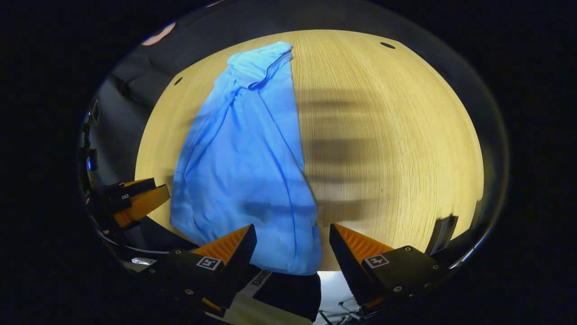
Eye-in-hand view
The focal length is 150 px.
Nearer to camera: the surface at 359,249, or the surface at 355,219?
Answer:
the surface at 359,249
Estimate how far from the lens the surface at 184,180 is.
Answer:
19.5 centimeters
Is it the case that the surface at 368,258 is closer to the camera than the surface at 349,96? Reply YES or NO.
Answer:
YES
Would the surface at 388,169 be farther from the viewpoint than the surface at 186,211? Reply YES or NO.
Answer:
NO
